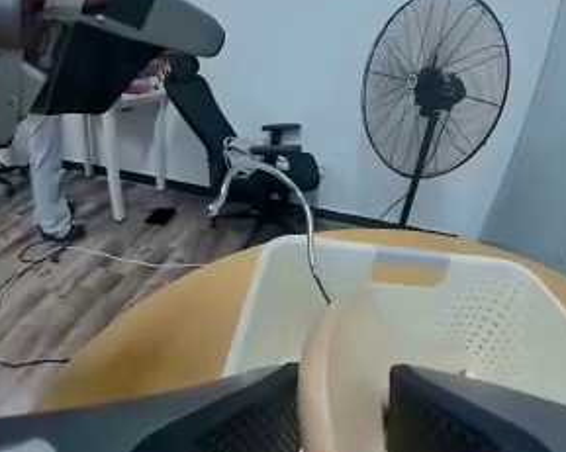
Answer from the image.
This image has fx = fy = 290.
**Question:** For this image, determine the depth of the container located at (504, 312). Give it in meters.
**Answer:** The camera is 0.226 meters from the container located at (504, 312).

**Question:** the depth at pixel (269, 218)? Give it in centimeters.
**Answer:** That's 177.7 centimeters.

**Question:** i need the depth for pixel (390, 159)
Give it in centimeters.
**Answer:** It's roughly 119.5 centimeters from the lens.

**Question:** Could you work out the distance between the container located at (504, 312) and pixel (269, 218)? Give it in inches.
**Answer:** Approximately 62.3 inches.

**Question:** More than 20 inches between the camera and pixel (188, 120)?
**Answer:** yes

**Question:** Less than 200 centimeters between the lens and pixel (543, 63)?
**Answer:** yes

